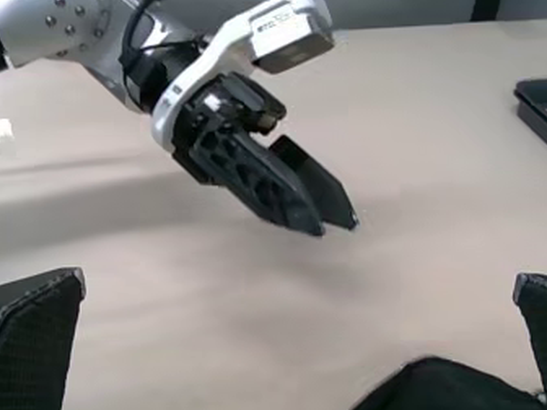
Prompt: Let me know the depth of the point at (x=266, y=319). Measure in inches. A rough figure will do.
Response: 16 inches, roughly.

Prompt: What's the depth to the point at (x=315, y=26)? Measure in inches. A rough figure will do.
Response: 14 inches from the camera.

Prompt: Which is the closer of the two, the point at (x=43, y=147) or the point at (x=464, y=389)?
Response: The point at (x=464, y=389) is nearer.

